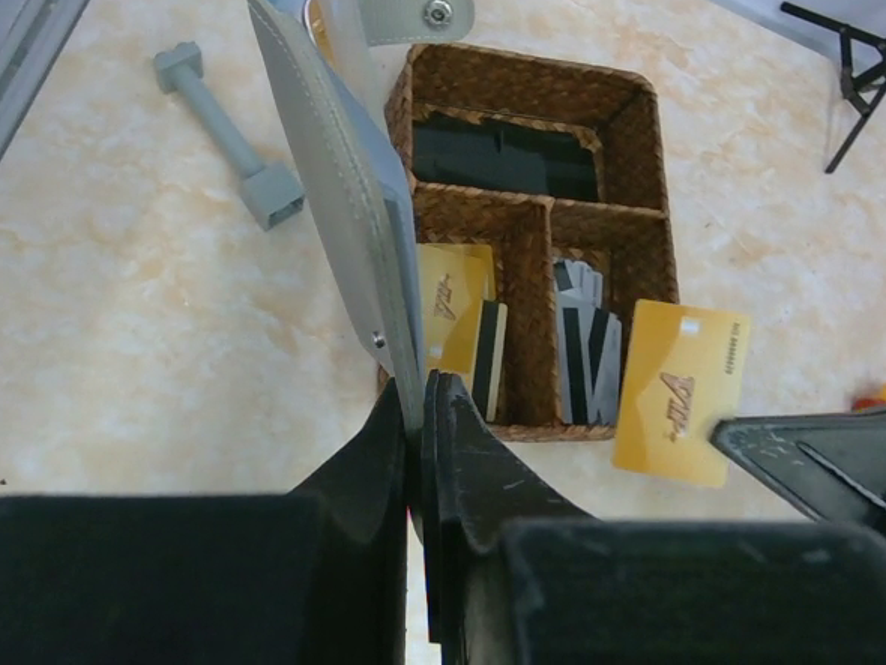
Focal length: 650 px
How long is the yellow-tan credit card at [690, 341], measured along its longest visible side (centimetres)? 8.4 centimetres
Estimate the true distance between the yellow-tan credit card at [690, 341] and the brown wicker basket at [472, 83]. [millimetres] 265 millimetres
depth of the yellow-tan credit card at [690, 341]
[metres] 0.316 metres
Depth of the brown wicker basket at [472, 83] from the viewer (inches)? 19.0 inches
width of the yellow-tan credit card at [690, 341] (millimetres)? 54 millimetres
